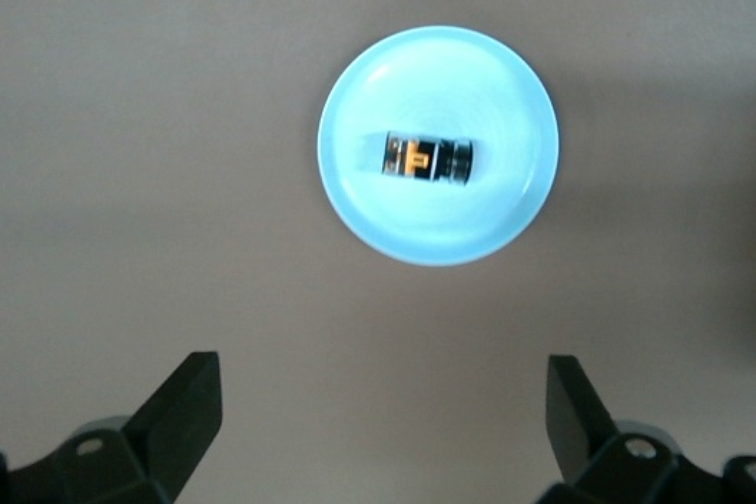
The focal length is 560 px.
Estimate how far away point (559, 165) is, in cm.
44.9
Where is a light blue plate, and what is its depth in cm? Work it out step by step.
Pixel: (440, 82)
Edge pixels: (318, 145), (557, 145)
Size in pixels = 557 - 318 = 239 px
Real size ~ 18.4 cm
Distance from the camera = focal length * real size / size in pixels = 560 * 18.4 / 239 = 43.1 cm
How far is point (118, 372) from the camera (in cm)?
48.5
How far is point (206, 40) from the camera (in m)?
0.429
